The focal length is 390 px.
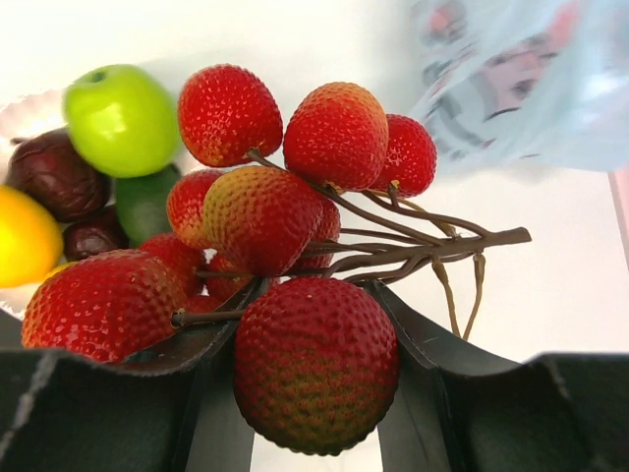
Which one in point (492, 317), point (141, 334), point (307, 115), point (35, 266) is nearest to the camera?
point (141, 334)

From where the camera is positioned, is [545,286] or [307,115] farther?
[545,286]

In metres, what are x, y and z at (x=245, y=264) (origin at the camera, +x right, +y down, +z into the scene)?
(-0.024, 0.008, 0.124)

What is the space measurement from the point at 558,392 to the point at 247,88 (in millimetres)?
139

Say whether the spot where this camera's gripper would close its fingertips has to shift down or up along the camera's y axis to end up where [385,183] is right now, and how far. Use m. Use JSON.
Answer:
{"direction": "up", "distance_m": 0.041}

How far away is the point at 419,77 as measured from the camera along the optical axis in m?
0.450

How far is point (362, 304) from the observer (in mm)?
92

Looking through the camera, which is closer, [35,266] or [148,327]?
[148,327]

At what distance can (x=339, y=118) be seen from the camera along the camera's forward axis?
0.133 meters

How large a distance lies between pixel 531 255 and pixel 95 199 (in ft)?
1.666

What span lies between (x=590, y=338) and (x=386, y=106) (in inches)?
17.68

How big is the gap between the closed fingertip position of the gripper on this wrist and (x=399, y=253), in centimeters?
3.6

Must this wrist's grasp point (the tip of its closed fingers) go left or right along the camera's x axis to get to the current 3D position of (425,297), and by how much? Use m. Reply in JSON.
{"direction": "right", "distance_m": 0.127}

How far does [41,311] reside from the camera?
0.091 meters

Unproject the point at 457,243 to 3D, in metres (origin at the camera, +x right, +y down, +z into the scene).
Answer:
(0.058, 0.002, 0.161)

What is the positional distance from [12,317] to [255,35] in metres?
0.345

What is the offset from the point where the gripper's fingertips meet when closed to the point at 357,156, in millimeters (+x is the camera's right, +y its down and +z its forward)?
(15, -46, -13)

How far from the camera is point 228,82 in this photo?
141mm

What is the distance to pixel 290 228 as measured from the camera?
124 millimetres

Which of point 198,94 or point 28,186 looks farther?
point 28,186

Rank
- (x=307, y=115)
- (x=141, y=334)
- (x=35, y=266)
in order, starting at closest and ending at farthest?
(x=141, y=334), (x=307, y=115), (x=35, y=266)

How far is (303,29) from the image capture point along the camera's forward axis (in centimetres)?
40.7

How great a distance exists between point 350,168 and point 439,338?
2.80 inches

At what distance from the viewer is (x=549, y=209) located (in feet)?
1.701

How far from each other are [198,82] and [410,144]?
0.289 ft

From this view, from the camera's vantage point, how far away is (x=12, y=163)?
276 millimetres

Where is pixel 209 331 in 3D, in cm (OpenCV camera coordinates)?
(-2.7, 2.3, 9.3)
